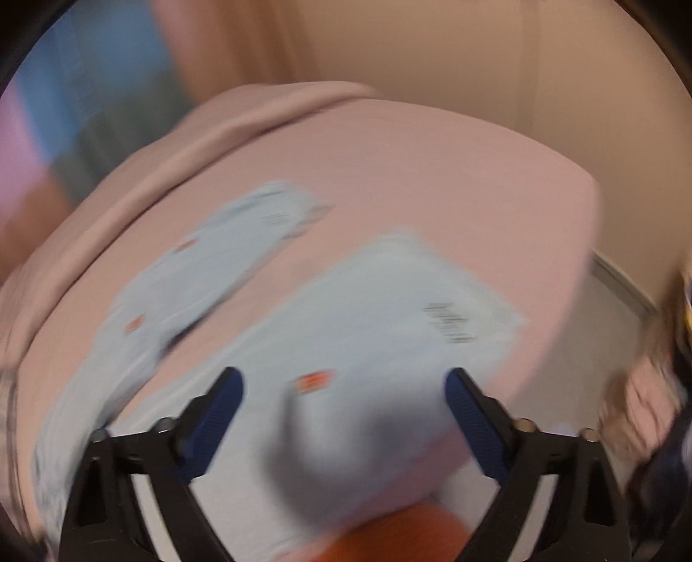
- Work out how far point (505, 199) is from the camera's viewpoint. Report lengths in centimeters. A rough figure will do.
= 23
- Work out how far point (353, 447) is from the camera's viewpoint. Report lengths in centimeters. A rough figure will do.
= 14
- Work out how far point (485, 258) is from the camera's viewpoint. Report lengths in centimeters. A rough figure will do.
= 20
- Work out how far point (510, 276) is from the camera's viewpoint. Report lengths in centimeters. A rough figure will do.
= 18
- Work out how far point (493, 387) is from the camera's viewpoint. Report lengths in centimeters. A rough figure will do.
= 14
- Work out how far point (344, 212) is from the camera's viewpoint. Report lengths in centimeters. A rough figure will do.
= 26
